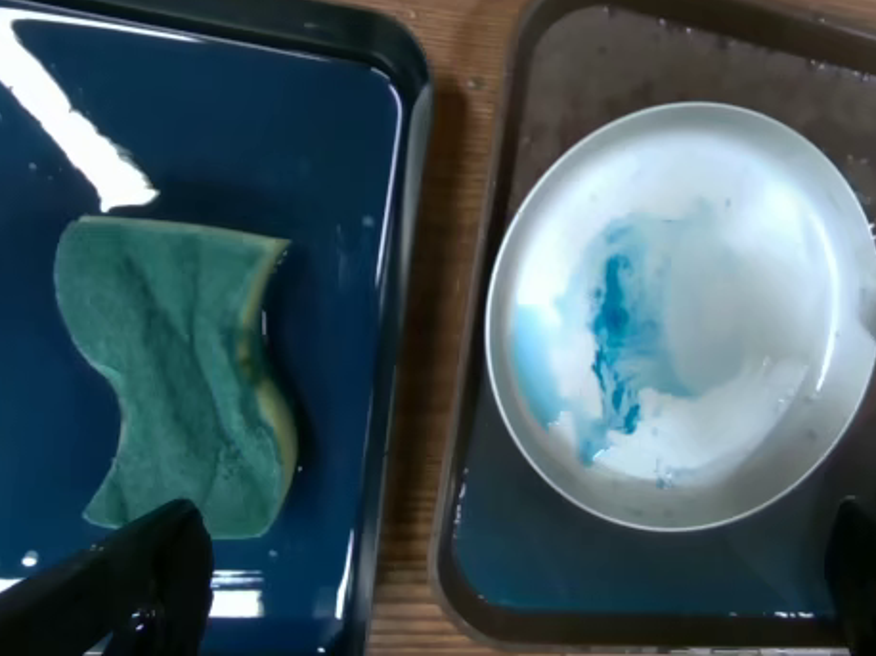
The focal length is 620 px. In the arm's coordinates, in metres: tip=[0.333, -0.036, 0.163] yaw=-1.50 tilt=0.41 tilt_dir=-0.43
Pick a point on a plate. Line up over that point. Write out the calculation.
Plate: pixel (681, 328)
Going straight down, the gripper lands at: (435, 350)
Offset right in the picture ~ 0.111 m
Offset up in the picture ~ 0.008 m
Picture right, in the arm's axes = (cos(yaw), sin(yaw)) = (cos(-1.50), sin(-1.50)) = (0.071, -0.997)
Picture up, in the arm's axes = (-sin(yaw), cos(yaw)) = (0.997, 0.071)
Move = offset right * picture right + offset up * picture up = 0.111 * (0.071, -0.997) + 0.008 * (0.997, 0.071) = (0.016, -0.110) m
New position = tip + move = (0.333, -0.036) + (0.016, -0.110) = (0.349, -0.146) m
Distance to move = sqrt(0.016**2 + (-0.110)**2) = 0.111 m
Lined up before the move (within 0.02 m)? 0.111 >= 0.02, so no
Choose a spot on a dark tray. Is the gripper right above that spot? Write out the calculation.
Dark tray: pixel (635, 41)
Going straight down, the gripper lands at: (435, 350)
Offset right in the picture ~ 0.086 m
Offset up in the picture ~ 0.132 m
Picture right, in the arm's axes = (cos(yaw), sin(yaw)) = (cos(-1.50), sin(-1.50)) = (0.071, -0.997)
Picture up, in the arm's axes = (-sin(yaw), cos(yaw)) = (0.997, 0.071)
Move = offset right * picture right + offset up * picture up = 0.086 * (0.071, -0.997) + 0.132 * (0.997, 0.071) = (0.138, -0.076) m
New position = tip + move = (0.333, -0.036) + (0.138, -0.076) = (0.471, -0.112) m
Distance to move = sqrt(0.138**2 + (-0.076)**2) = 0.158 m
Lined up (within 0.02 m)? 0.158 >= 0.02, so no
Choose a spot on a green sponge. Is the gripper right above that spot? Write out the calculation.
Green sponge: pixel (159, 282)
Going straight down, the gripper lands at: (435, 350)
Offset right in the picture ~ -0.096 m
Offset up in the picture ~ 0.031 m
Picture right, in the arm's axes = (cos(yaw), sin(yaw)) = (cos(-1.50), sin(-1.50)) = (0.071, -0.997)
Picture up, in the arm's axes = (-sin(yaw), cos(yaw)) = (0.997, 0.071)
Move = offset right * picture right + offset up * picture up = -0.096 * (0.071, -0.997) + 0.031 * (0.997, 0.071) = (0.024, 0.098) m
New position = tip + move = (0.333, -0.036) + (0.024, 0.098) = (0.357, 0.062) m
Distance to move = sqrt(0.024**2 + 0.098**2) = 0.101 m
Lined up (within 0.02 m)? 0.101 >= 0.02, so no
